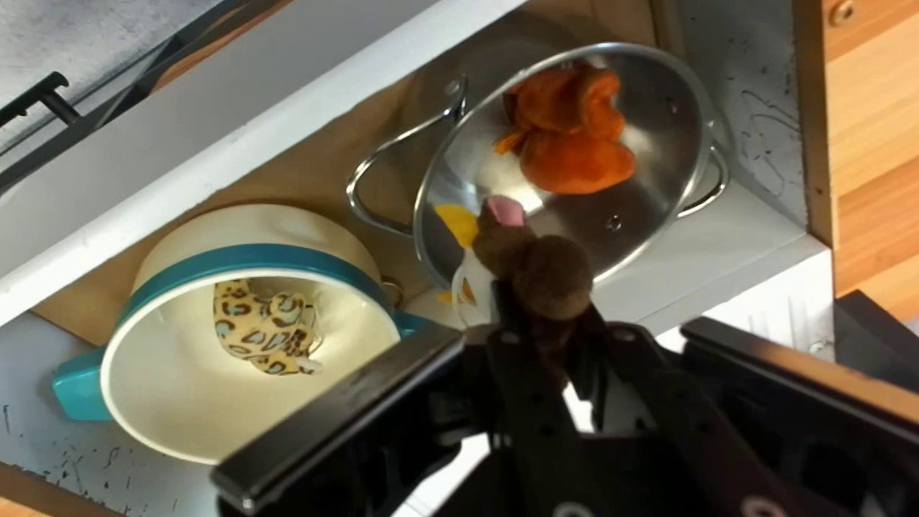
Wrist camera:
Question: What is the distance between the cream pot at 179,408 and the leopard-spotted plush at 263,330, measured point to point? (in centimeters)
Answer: Approximately 5.6cm.

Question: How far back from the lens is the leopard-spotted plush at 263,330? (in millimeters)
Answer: About 244mm.

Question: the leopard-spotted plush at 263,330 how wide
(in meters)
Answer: Just about 0.053m.

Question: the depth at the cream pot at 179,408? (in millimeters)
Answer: Depth: 249mm.

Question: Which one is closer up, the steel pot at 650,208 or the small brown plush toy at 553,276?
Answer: That would be the small brown plush toy.

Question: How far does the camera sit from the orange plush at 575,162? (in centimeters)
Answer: 21.5cm from the camera.

